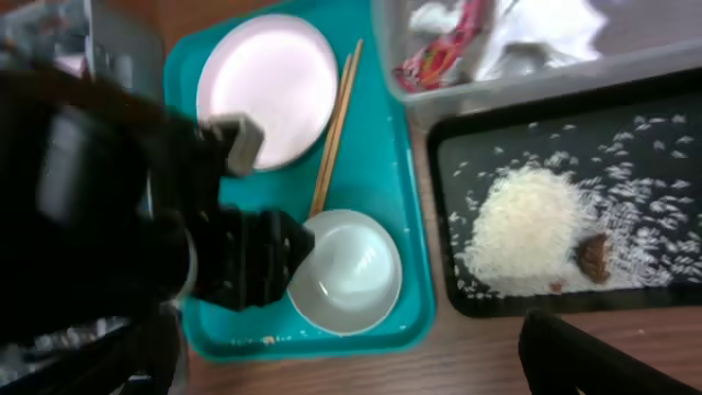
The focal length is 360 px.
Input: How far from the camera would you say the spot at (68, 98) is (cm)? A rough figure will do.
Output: About 13 cm from the camera.
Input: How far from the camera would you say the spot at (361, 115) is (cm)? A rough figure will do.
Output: About 40 cm from the camera.
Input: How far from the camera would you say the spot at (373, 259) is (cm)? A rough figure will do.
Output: About 38 cm from the camera.
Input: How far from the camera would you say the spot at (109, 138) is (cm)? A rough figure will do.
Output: About 14 cm from the camera.
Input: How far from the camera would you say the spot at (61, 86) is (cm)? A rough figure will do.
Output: About 14 cm from the camera.
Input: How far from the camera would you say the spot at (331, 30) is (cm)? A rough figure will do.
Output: About 42 cm from the camera.
